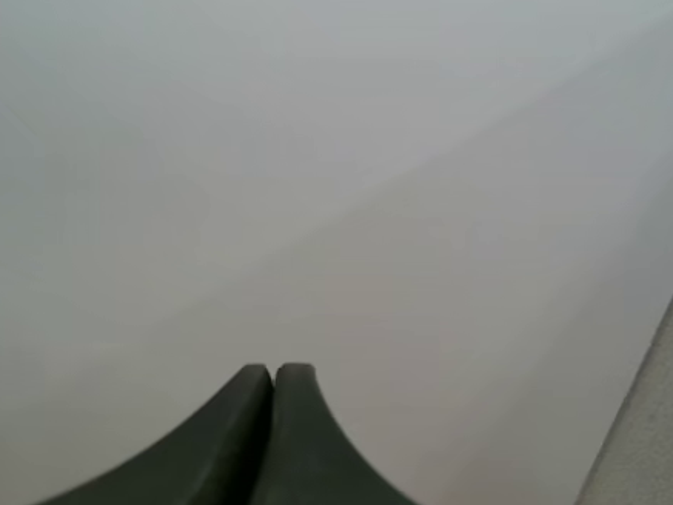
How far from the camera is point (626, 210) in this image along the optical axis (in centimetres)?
41.9

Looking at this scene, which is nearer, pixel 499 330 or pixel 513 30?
pixel 513 30

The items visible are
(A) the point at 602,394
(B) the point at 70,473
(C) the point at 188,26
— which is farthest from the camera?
(A) the point at 602,394

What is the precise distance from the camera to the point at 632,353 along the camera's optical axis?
0.505 m

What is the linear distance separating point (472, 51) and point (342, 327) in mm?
199

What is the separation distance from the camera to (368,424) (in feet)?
1.547

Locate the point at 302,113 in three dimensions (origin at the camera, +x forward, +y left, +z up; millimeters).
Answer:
(327, 19, 77)

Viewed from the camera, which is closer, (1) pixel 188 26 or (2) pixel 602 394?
(1) pixel 188 26

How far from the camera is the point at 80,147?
12.16 inches

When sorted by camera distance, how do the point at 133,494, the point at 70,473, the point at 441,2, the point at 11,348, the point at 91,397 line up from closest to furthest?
the point at 133,494, the point at 441,2, the point at 11,348, the point at 91,397, the point at 70,473

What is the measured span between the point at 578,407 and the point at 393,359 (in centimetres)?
19.8

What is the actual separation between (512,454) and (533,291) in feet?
0.595

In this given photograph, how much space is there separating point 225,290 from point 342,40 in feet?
0.547

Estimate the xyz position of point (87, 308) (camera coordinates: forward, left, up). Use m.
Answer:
(0.360, 0.149, -0.034)

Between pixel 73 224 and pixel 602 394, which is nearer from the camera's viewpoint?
pixel 73 224

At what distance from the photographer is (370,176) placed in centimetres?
35.8

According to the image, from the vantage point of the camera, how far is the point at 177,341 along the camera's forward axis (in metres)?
0.388

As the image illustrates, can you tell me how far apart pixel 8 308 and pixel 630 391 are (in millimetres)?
497

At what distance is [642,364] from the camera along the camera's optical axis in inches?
20.32

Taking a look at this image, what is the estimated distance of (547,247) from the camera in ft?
1.378

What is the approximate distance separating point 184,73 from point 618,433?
0.491 m

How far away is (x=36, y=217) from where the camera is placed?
32.4 centimetres

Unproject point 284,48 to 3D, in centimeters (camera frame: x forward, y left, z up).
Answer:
(30.6, 2.7, 10.6)
